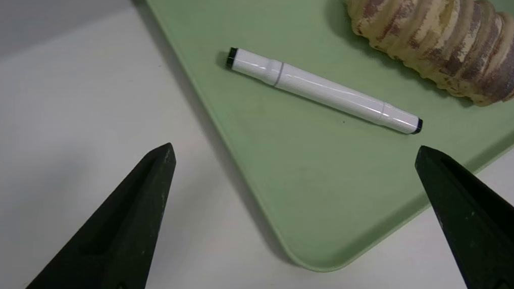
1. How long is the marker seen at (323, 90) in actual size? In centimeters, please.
Best guess, 15.0 centimeters.
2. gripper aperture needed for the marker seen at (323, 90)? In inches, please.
0.7 inches or so.
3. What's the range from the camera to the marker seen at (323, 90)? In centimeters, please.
It's roughly 23.0 centimeters from the lens.
